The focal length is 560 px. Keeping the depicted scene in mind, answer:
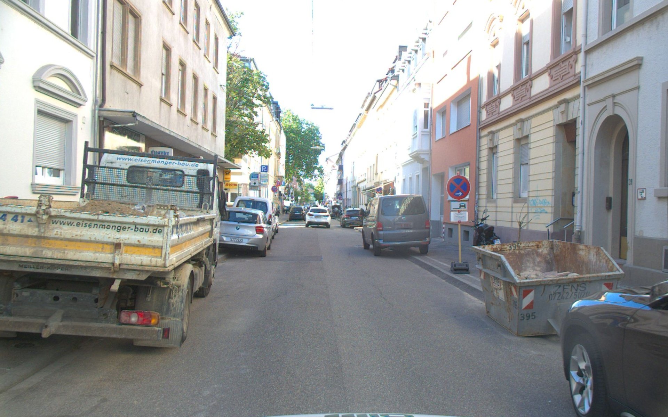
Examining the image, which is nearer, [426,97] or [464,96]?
[464,96]

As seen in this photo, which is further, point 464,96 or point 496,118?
point 464,96

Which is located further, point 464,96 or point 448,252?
point 464,96

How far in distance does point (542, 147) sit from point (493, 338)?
938 cm

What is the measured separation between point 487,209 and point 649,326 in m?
16.2

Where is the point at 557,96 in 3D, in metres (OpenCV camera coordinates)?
(5.52, -2.62, 14.18)

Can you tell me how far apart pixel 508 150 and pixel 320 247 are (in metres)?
7.63

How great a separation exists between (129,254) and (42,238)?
2.23ft

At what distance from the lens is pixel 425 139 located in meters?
29.2

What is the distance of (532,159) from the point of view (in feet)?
51.8

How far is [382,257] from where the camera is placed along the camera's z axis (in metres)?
18.3

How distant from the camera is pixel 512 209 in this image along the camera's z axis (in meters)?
17.3

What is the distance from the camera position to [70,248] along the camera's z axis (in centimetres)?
468

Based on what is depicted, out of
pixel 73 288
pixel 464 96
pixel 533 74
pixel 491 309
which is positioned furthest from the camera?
pixel 464 96

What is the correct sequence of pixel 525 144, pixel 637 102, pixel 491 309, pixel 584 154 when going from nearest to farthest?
1. pixel 491 309
2. pixel 637 102
3. pixel 584 154
4. pixel 525 144

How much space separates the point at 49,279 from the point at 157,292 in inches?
45.1

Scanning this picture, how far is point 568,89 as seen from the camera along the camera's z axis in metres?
13.5

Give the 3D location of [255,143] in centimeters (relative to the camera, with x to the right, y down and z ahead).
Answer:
(-664, -470, 4471)

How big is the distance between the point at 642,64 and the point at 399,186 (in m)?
29.7

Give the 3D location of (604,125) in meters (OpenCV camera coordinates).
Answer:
(5.67, -1.63, 12.03)

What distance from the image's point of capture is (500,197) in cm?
1853

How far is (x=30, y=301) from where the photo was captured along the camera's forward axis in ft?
15.6

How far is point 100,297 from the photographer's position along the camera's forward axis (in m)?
5.07
